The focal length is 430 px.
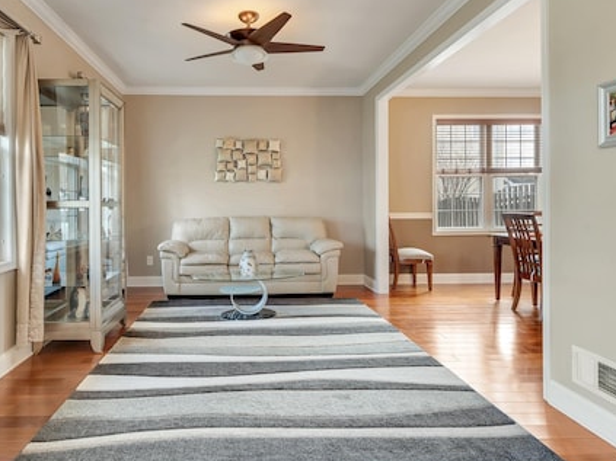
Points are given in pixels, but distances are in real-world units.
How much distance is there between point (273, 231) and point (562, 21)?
12.8 ft

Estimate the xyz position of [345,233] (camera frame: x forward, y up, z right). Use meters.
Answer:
(6.10, -0.02, 0.49)

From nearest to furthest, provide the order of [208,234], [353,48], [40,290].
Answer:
1. [40,290]
2. [353,48]
3. [208,234]

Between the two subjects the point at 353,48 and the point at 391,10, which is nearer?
the point at 391,10

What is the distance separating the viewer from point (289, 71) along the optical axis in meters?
5.02

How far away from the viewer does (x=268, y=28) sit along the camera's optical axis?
3053mm

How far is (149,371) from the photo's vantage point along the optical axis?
9.15 ft

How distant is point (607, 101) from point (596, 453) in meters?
1.62

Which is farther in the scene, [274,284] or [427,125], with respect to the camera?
[427,125]

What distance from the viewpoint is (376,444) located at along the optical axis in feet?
6.93

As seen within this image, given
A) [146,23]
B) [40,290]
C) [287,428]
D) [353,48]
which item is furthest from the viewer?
[353,48]

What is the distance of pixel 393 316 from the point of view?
4.41 metres

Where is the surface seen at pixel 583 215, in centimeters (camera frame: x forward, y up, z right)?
(239, 9, 138)

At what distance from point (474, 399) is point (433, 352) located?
77 cm

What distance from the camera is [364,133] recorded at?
5.94m

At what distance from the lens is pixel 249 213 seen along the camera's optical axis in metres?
5.85

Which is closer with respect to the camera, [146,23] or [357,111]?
[146,23]

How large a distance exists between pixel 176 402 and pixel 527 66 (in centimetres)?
520

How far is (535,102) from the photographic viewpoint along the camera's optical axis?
6387mm

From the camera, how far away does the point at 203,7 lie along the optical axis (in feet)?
10.7

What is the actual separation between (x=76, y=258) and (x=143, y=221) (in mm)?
2295

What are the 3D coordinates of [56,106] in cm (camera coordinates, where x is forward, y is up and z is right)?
(324, 103, -210)

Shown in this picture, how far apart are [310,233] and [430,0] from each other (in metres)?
3.08
